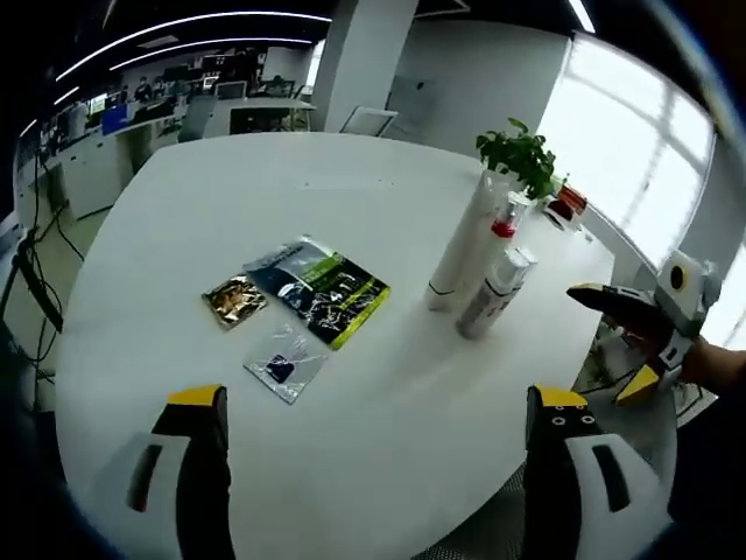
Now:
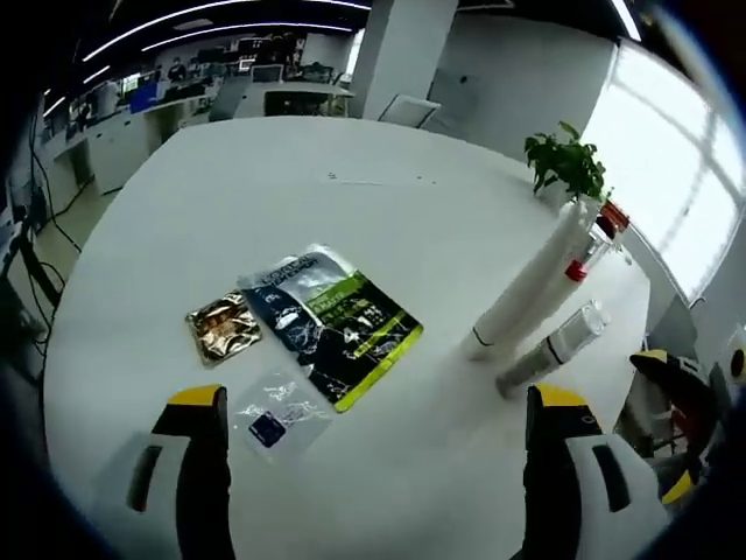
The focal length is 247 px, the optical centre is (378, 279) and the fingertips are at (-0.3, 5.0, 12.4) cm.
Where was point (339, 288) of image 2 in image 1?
[323, 265]
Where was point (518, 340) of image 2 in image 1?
[466, 287]
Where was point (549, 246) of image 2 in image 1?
[470, 208]
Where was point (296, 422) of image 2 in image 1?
[301, 362]
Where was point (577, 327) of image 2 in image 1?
[507, 266]
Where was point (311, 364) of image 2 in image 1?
[308, 318]
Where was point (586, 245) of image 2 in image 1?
[506, 208]
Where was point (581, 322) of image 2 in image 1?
[508, 261]
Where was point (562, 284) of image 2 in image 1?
[490, 238]
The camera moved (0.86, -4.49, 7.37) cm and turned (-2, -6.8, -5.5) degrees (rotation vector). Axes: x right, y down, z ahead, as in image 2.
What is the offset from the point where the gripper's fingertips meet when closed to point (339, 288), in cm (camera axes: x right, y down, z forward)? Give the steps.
In image 1: (323, 265)
Lens distortion: small
Without the rotation = (323, 265) rotated by (2, 6.8, 5.5) degrees = (355, 253)
Shift in y = 253 - 288 = -35 px
Pixels from centre = 253 - 279 = -26 px
Depth = (focal length * move down - pixels from centre * move ahead) / shift = (247 * (-4.49) - (-26) * 7.37) / (-35) = (-1109.03 - (-191.62)) / (-35) = -917.41 / (-35) = 26.2 cm
Right of the camera = (x - centre x) * depth / focal length = (339 - 378) * 26.2 / 247 = -4.1 cm
Down from the camera = (y - centre y) * depth / focal length = (288 - 279) * 26.2 / 247 = 1.0 cm
From the fingertips = (right, down, depth) - fingertips = (-4.1, 1.0, 26.2) - (-0.3, 5.0, 12.4) = (-3.8, -4.0, 13.8) cm
Between the fingers? no
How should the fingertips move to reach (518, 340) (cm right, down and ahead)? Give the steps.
In image 1: (466, 287)
Lens distortion: too large to triangulate
Depth: about 23.7 cm
Right of the camera: about 15.6 cm
Down from the camera: about 6.8 cm
From the fingertips = (right, down, depth) - fingertips = (15.6, 6.8, 23.7) - (-0.3, 5.0, 12.4) = (15.9, 1.8, 11.3) cm
Between the fingers? no
